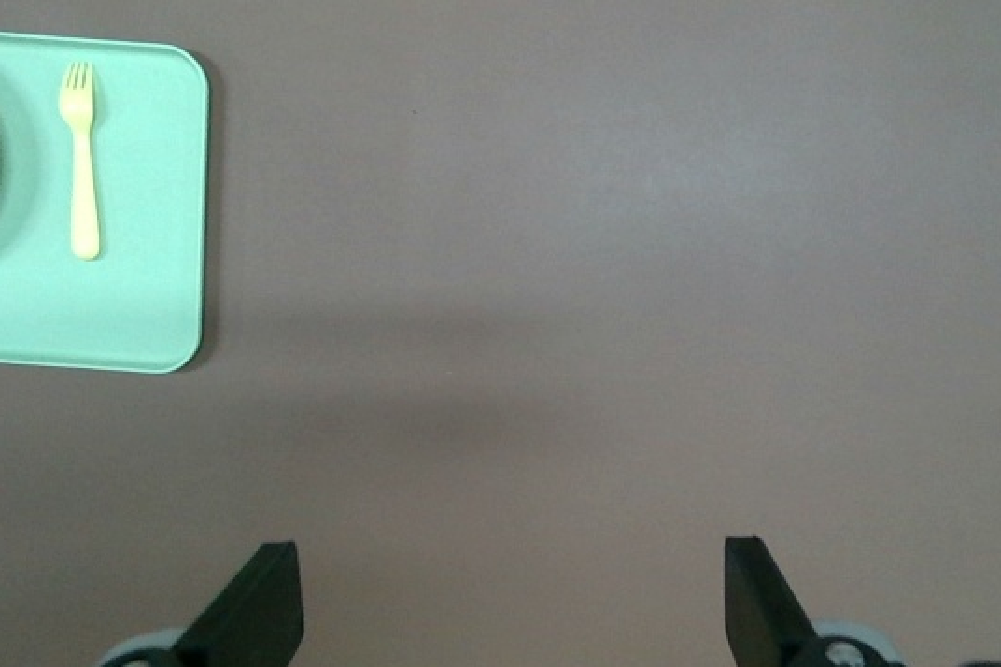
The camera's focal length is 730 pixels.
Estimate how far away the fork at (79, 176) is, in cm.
58.8
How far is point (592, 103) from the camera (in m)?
0.586
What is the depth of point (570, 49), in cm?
58.2
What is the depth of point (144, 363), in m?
0.597
